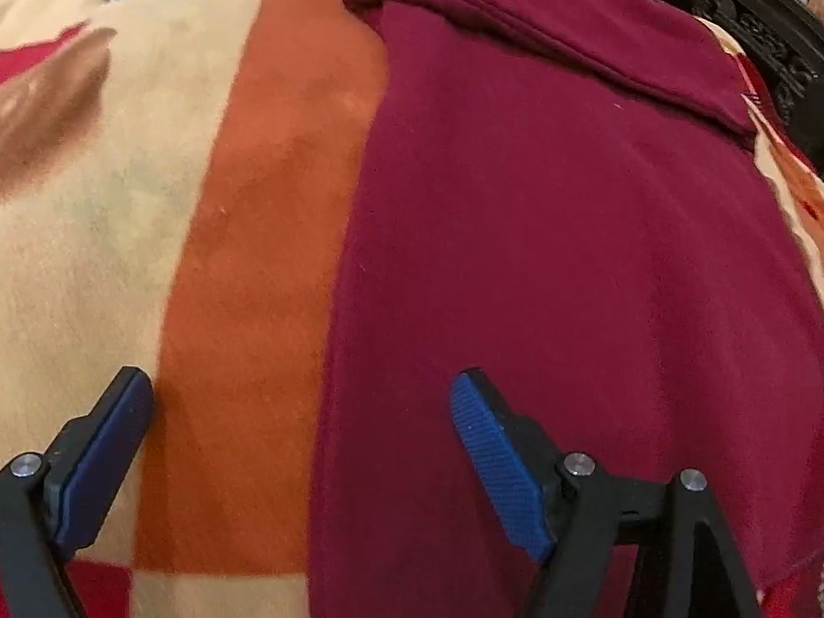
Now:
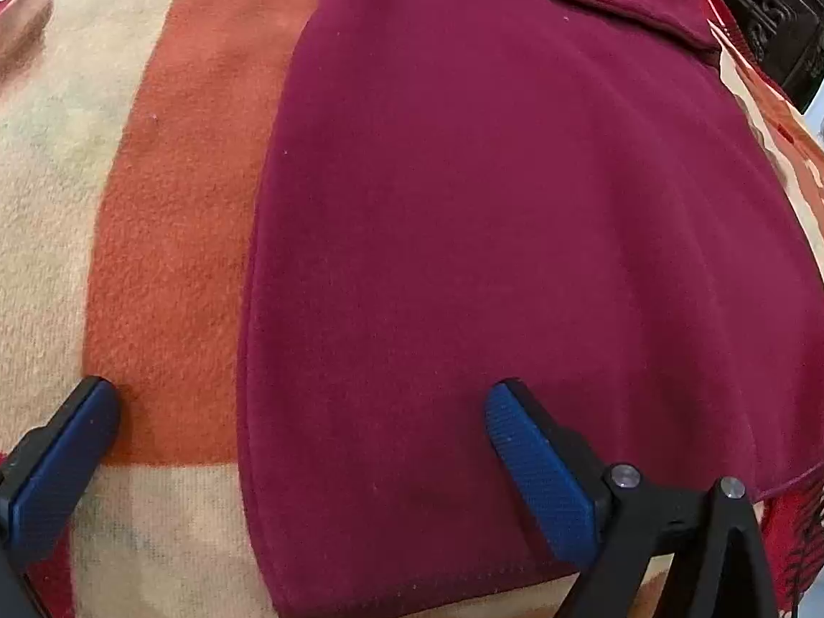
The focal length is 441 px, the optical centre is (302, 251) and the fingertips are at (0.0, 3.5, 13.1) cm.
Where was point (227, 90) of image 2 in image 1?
[299, 181]
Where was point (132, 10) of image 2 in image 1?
[195, 79]
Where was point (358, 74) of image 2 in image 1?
[429, 175]
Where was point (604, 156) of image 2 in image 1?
[650, 258]
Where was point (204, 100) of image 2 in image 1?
[276, 193]
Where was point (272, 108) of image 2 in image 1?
[345, 205]
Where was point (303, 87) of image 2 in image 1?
[375, 186]
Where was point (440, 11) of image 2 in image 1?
[504, 101]
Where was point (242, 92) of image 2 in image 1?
[313, 185]
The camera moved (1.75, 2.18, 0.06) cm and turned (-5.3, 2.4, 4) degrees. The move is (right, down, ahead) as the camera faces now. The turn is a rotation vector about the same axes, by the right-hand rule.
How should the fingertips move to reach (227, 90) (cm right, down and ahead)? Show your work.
In image 1: (299, 181)
Lens distortion: too large to triangulate
Estimated depth: about 15.4 cm
Right of the camera: about -2.8 cm
Down from the camera: about -5.9 cm
Offset = (right, down, depth) - fingertips = (-2.8, -5.9, 15.4) - (0.0, 3.5, 13.1) = (-2.8, -9.4, 2.3) cm
Between the fingers? no
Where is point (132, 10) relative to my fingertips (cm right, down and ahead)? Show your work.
In image 1: (195, 79)
Lens distortion: too large to triangulate
Estimated depth: about 16.9 cm
Right of the camera: about -7.8 cm
Down from the camera: about -11.0 cm
Offset = (right, down, depth) - fingertips = (-7.8, -11.0, 16.9) - (0.0, 3.5, 13.1) = (-7.8, -14.5, 3.8) cm
Between the fingers? no
